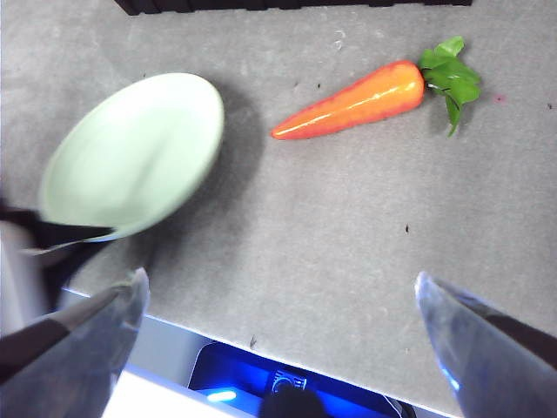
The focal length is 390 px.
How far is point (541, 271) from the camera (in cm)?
28.6
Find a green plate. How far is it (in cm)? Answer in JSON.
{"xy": [137, 156], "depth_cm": 40.8}
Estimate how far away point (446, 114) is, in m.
0.340
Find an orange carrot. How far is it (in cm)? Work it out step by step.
Position in the image: (389, 91)
Endpoints: (273, 137), (422, 77)
Size in pixels = √((422 - 273)² + (137 - 77)²) = 161 px
True size ≈ 13.7 cm
Depth = focal length × true size / size in pixels = 390 × 13.7 / 161 = 33.2 cm
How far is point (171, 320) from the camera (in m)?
0.367
